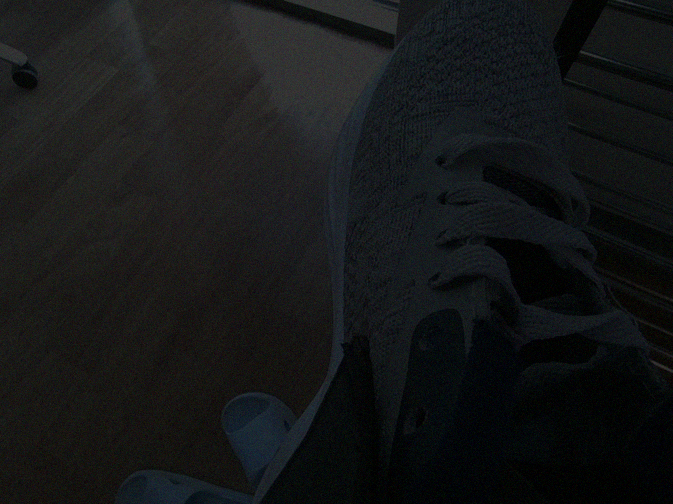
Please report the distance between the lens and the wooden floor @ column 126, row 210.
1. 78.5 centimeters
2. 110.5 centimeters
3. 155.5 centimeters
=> 1.
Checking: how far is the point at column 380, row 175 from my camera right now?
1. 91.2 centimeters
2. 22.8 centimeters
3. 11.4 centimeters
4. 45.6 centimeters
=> 3.
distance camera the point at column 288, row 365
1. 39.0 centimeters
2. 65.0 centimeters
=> 2.
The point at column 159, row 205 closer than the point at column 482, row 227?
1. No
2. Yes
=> 1.
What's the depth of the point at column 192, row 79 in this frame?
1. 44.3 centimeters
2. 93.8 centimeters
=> 2.
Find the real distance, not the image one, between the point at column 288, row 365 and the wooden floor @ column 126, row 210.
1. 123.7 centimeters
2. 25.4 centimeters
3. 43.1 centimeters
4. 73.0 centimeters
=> 3.
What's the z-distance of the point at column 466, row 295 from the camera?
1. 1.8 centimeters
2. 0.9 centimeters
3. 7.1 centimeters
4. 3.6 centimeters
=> 3.
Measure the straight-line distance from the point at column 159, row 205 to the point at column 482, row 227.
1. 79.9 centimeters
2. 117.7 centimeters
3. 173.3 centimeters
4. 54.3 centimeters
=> 1.
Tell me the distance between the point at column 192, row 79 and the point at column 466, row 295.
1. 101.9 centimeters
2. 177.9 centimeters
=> 1.
